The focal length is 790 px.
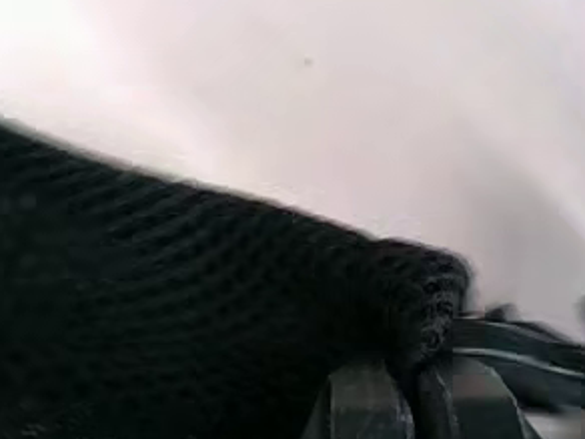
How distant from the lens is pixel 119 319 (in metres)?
0.119

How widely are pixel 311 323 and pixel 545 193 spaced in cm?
13.8

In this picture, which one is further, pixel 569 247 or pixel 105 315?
pixel 569 247

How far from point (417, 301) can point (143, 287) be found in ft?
0.154

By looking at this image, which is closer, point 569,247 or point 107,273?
point 107,273

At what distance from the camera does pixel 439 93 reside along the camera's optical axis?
229mm

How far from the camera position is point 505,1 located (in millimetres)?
262

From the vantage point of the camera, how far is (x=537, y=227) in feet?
0.723

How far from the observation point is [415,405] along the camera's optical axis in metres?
0.077

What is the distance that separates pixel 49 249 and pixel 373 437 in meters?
0.075

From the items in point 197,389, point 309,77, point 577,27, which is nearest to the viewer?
point 197,389

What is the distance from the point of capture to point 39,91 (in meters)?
0.174

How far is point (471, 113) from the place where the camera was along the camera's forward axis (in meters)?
0.231

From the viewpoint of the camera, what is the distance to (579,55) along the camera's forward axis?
0.265m

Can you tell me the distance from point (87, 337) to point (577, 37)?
0.213 meters

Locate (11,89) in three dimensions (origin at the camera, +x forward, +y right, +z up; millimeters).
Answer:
(172, -59, 27)

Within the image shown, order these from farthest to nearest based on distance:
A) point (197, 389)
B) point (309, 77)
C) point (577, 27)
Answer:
point (577, 27)
point (309, 77)
point (197, 389)

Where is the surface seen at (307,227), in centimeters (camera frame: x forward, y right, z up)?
(12.7, 0.3, -0.1)

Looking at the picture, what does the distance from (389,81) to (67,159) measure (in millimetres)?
107

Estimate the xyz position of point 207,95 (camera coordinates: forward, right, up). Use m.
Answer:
(0.194, -0.020, 0.029)

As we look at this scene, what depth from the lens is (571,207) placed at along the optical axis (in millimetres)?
230

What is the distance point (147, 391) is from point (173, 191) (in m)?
0.044
